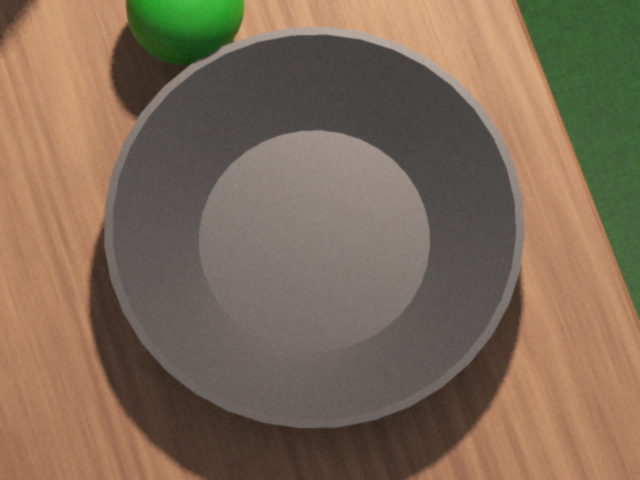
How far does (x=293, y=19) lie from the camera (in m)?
1.037

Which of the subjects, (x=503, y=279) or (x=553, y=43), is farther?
(x=553, y=43)

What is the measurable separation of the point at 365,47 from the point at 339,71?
0.043 feet

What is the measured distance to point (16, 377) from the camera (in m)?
0.997

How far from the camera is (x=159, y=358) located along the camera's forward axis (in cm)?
97.4

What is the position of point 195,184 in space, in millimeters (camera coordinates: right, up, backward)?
(-45, 20, -1010)

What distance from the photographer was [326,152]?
101.7 cm

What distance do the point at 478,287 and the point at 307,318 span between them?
6.2cm

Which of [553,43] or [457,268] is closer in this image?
[457,268]

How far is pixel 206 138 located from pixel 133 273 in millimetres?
60

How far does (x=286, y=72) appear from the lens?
3.326 ft

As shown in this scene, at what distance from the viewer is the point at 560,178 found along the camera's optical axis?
101.9cm

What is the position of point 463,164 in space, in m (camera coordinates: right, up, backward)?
(0.051, 0.027, -1.005)

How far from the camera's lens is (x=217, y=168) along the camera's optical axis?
3.327 ft

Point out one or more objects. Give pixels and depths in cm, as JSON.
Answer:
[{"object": "plate", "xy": [314, 227], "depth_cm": 100.9}]

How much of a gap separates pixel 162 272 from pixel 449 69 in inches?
5.19

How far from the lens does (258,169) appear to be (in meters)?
1.015
